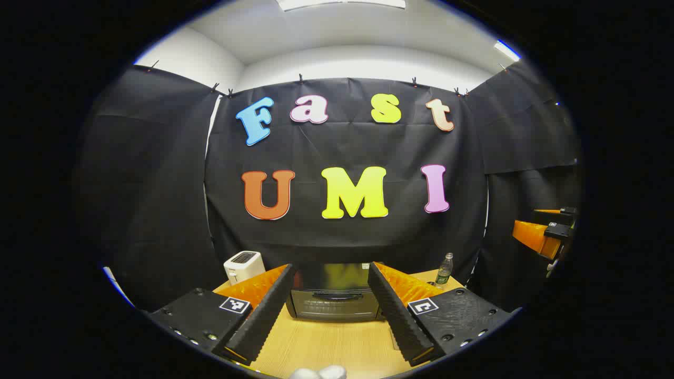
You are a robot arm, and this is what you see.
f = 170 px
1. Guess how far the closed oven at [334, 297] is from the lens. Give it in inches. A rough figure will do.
15 in
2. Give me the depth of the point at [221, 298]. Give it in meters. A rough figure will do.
0.06 m
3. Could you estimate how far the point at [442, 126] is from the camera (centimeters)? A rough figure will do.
82 cm
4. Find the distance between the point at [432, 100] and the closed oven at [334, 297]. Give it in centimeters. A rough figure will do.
132 cm
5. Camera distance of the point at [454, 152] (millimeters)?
805 mm
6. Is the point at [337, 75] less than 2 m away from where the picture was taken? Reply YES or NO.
YES
